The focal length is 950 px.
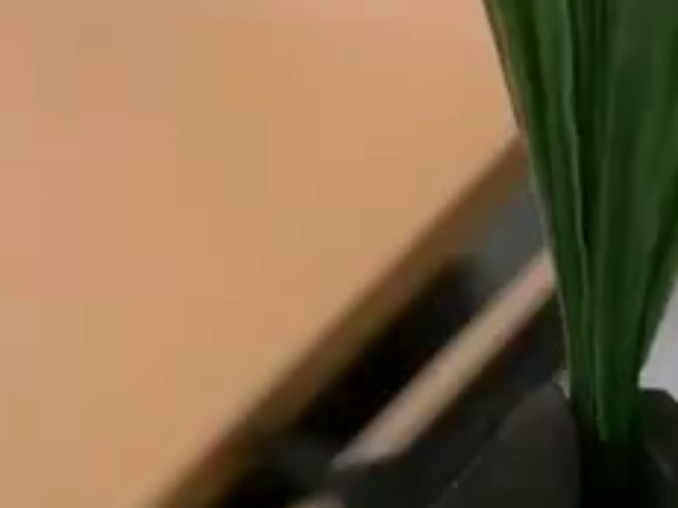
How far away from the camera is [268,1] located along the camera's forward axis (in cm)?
55.8

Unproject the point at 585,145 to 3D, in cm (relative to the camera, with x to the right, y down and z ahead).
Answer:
(2.3, -1.0, 8.6)

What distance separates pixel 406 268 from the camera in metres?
0.41

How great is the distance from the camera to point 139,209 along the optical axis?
49.4cm

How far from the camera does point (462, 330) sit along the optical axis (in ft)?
1.32

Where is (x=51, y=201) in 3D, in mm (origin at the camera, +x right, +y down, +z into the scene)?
(-146, -27, 532)

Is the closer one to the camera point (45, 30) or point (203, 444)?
point (203, 444)

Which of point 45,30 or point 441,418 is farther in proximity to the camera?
point 45,30

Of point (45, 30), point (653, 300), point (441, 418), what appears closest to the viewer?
point (653, 300)

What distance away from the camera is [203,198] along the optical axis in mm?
479

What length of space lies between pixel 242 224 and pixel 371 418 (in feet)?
0.39

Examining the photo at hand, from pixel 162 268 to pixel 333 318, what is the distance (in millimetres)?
102

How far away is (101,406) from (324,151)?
152 mm

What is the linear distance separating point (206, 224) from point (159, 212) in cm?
3.3

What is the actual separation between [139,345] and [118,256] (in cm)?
6.3

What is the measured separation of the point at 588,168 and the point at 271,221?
365mm

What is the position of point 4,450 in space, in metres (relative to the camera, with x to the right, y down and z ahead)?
(-0.138, 0.083, 0.430)

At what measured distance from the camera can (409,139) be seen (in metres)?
0.44

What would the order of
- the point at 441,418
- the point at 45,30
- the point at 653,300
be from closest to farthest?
1. the point at 653,300
2. the point at 441,418
3. the point at 45,30

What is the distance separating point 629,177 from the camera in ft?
0.28

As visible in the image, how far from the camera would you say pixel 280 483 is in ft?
1.24

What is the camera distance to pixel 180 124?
0.52 metres
